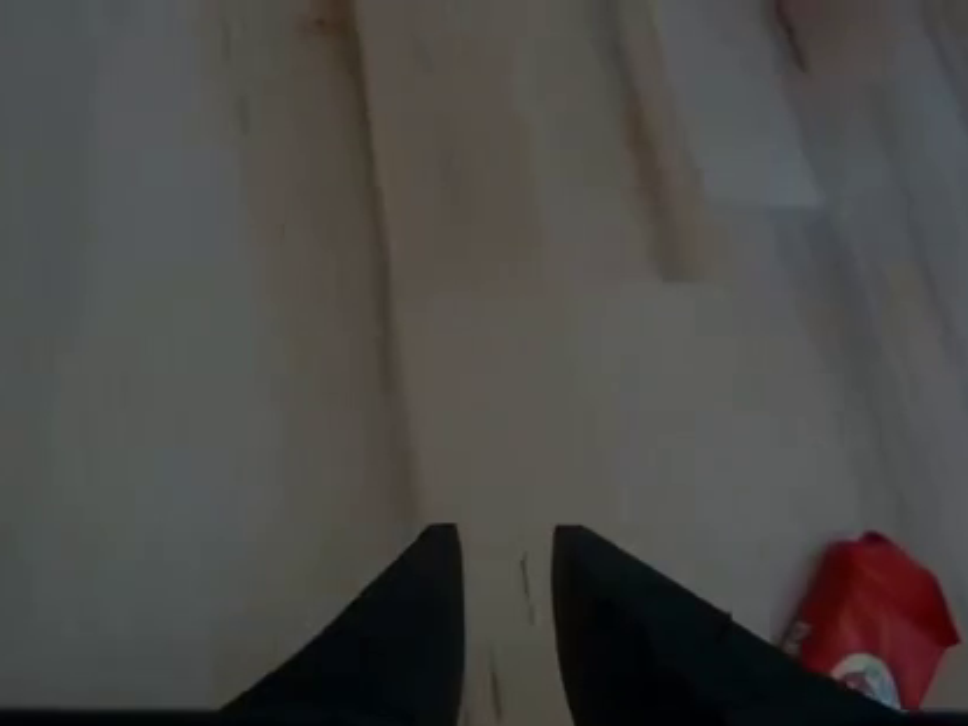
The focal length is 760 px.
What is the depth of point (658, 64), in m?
0.224
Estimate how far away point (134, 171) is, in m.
0.169
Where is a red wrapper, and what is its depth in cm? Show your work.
Position in the image: (871, 633)
Endpoints: (813, 585), (945, 650)
Size in pixels = √((945 - 813)² + (650 - 585)²) = 147 px
Real size ≈ 3.2 cm
Depth = focal length · real size / size in pixels = 760 · 3.2 / 147 = 16.5 cm
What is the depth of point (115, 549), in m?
0.142
